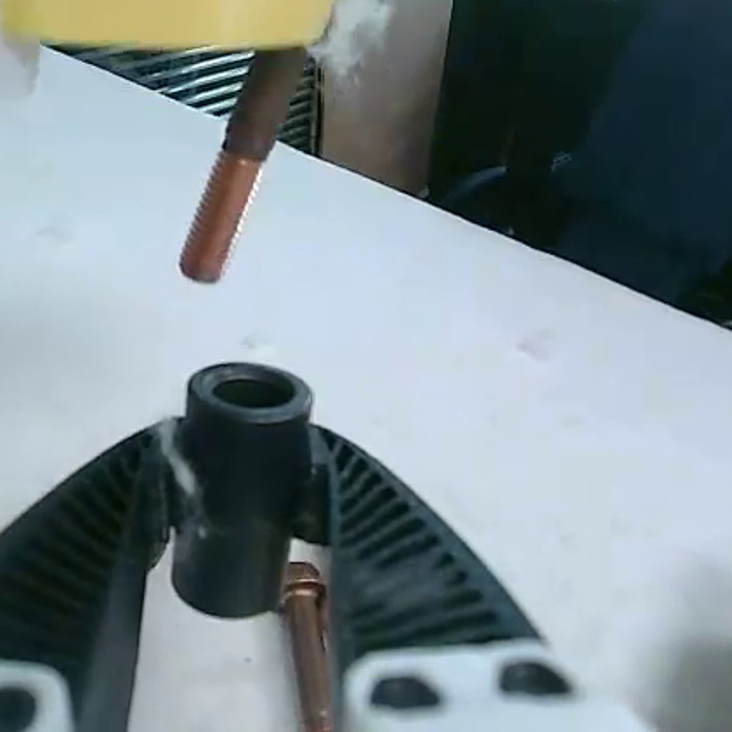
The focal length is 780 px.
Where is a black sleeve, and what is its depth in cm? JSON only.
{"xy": [245, 483], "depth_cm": 11.6}
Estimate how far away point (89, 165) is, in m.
0.467
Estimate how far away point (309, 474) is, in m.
0.121
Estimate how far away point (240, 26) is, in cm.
8.9
